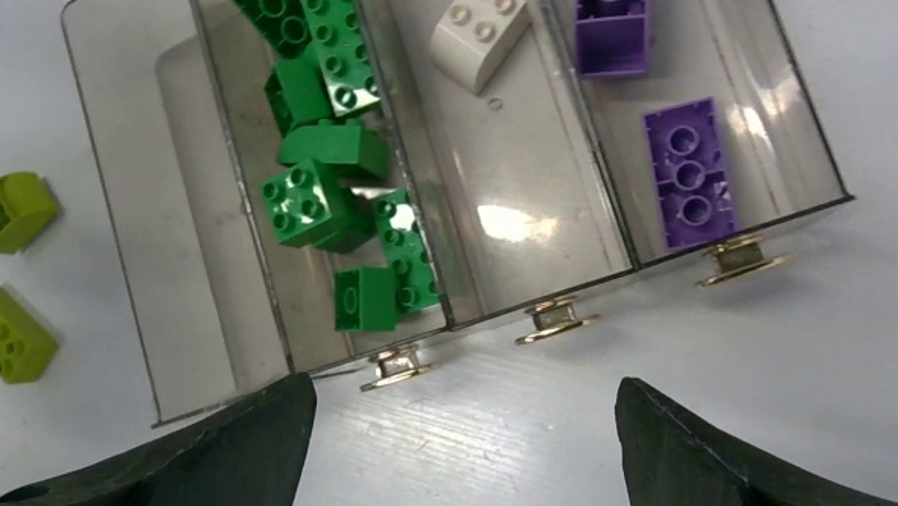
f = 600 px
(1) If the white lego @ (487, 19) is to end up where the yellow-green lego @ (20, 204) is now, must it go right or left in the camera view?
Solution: left
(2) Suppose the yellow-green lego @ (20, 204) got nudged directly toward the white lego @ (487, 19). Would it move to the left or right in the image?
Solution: right
